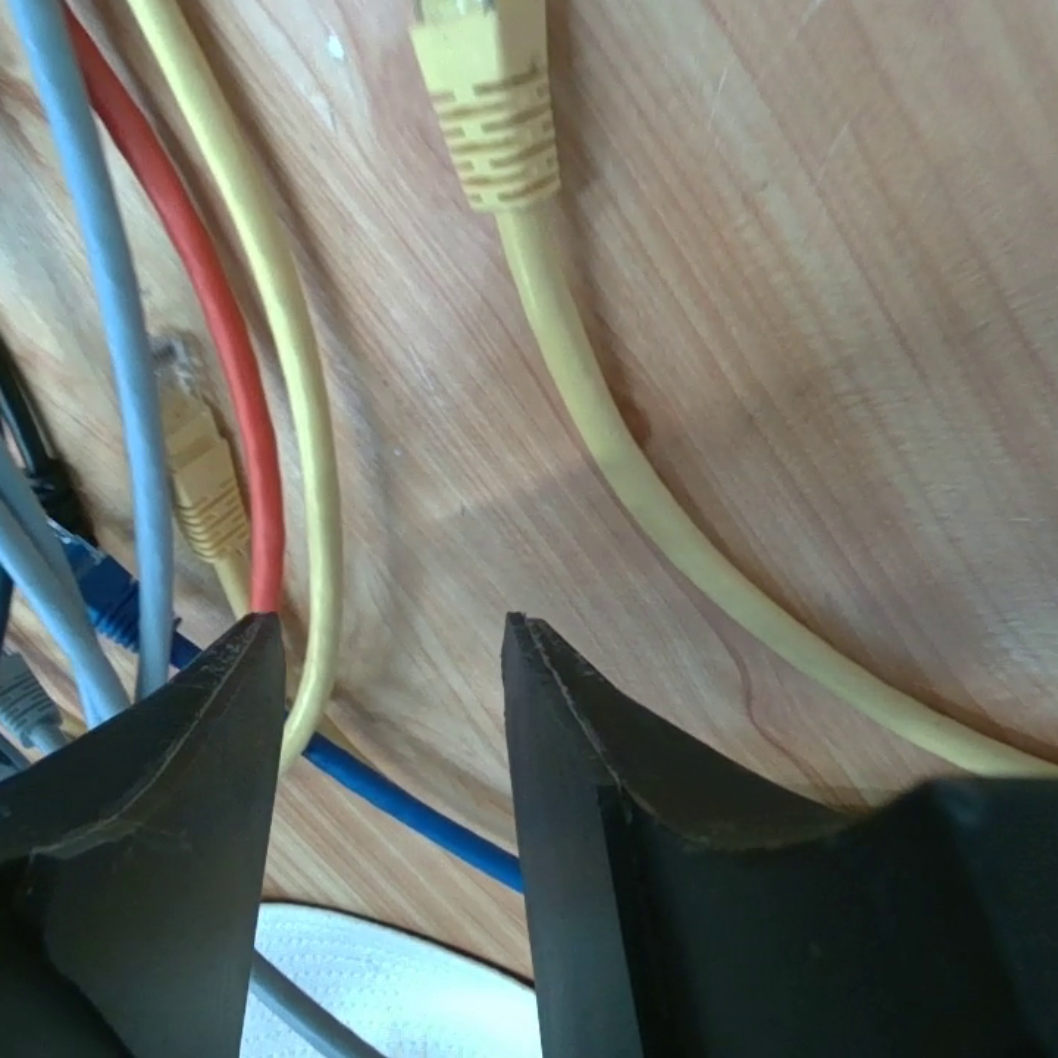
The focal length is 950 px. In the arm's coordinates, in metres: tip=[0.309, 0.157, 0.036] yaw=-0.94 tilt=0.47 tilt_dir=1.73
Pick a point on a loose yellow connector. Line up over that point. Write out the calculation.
Loose yellow connector: pixel (481, 112)
Going straight down, the gripper lands at: (448, 542)
Error right in the picture: about 0.007 m
Error up in the picture: about 0.076 m
Picture right, in the arm's axes = (cos(yaw), sin(yaw)) = (cos(-0.94), sin(-0.94)) = (0.590, -0.808)
Picture up, in the arm's axes = (-sin(yaw), cos(yaw)) = (0.808, 0.590)
Move = error right * picture right + error up * picture up = 0.007 * (0.590, -0.808) + 0.076 * (0.808, 0.590) = (0.066, 0.039) m
Target = tip + move = (0.309, 0.157) + (0.066, 0.039) = (0.375, 0.196) m
Distance to move = sqrt(0.066^2 + 0.039^2) = 0.077 m
Lined up before the move (within 0.02 m)? 0.077 >= 0.02, so no
